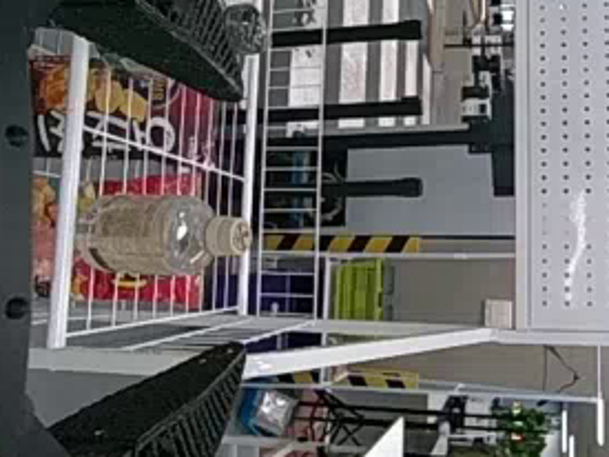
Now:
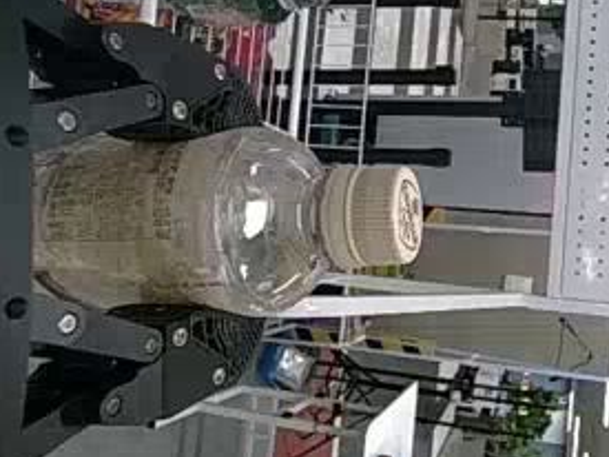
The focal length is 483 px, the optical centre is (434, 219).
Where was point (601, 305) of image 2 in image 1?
[570, 334]
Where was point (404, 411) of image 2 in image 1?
[390, 450]
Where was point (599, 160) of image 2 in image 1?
[557, 188]
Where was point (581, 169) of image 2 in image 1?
[541, 198]
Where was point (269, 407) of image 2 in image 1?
[249, 456]
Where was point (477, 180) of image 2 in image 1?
[451, 207]
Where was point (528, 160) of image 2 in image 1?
[497, 186]
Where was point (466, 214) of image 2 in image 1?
[441, 241]
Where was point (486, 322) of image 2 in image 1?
[469, 350]
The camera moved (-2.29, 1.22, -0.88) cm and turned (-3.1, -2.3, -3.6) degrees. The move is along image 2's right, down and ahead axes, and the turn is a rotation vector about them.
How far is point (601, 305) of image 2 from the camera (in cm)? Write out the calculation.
Same point in image 1: (570, 334)
Lens distortion: small
With the camera's turn undone = (570, 334) rotated by (3.1, 2.3, 3.6) degrees = (583, 317)
Shift in x = 583 - 601 = -18 px
Pixels from centre = 583 - 434 = 149 px
Depth = (focal length × move right - pixels from centre × move ahead) / shift = (483 × (-2.29) - 149 × (-0.88)) / (-18) = (-1106.07 - (-131.12)) / (-18) = -974.95 / (-18) = 54.2 cm
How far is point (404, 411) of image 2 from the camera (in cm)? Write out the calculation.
Same point in image 1: (390, 450)
Lens distortion: small
With the camera's turn undone = (390, 450) rotated by (3.1, 2.3, 3.6) degrees = (397, 415)
Shift in x = 397 - 404 = -7 px, too small to triangulate
Estimated depth ≈ 174.3 cm
